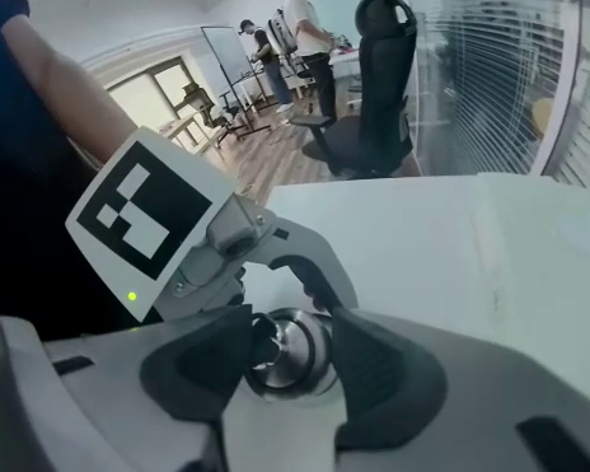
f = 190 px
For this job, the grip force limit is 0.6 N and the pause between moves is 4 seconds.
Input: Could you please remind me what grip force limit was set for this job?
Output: The grip force limit is 0.6 N.
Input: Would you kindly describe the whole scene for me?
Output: A gripper is at a white table in an office-like room, with a shiny round metal object between its dark fingertips. Another gripper-like device with a black-and-white square marker is beside it, near a person's arm. Behind the table are a black office chair, window blinds, a whiteboard and people standing on a wood-look floor.
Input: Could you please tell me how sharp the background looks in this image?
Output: Somewhat soft and blurry
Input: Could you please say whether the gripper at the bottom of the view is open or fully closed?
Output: Partly open, with a metal object between the fingers
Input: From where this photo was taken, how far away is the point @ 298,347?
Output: Approximately 9.5 cm
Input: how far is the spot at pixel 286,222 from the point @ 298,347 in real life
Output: Approximately 7.9 cm
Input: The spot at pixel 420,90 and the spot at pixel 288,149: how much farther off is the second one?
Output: Approximately 104.6 cm
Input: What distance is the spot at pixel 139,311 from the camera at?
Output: Approximately 7.8 cm
